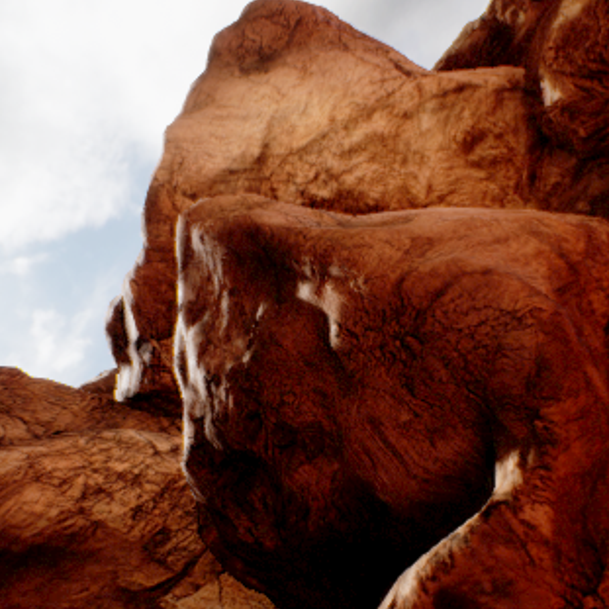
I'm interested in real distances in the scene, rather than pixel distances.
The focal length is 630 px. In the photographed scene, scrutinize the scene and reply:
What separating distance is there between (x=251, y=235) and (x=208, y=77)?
20054mm

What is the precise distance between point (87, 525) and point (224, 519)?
6057mm

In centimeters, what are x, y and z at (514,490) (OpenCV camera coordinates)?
(227, 203, 652)

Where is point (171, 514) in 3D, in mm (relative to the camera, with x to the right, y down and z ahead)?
(-3816, 6057, 17470)

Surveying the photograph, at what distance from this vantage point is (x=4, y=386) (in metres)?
28.3

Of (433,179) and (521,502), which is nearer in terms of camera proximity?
(521,502)

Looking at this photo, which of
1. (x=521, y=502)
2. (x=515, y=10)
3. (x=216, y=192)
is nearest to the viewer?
(x=521, y=502)

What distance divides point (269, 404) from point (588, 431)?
473 cm

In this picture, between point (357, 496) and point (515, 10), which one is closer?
point (357, 496)

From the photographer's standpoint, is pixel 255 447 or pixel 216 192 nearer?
pixel 255 447

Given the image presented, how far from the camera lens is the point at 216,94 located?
26.6 metres

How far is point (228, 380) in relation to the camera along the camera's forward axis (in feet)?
33.7

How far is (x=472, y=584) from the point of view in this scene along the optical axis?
645 centimetres

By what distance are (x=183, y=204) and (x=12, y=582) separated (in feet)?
47.6

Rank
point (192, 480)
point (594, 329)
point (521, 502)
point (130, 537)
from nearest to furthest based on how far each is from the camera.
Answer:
point (521, 502), point (594, 329), point (192, 480), point (130, 537)

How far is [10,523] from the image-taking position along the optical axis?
15470 mm

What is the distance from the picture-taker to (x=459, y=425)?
756 centimetres

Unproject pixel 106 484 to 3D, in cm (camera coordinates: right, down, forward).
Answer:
(-571, 527, 1778)

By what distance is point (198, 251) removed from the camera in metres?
11.1

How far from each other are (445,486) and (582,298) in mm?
3228

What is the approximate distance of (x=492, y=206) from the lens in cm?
2299

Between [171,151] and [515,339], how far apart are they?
20178 mm

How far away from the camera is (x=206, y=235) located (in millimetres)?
10665
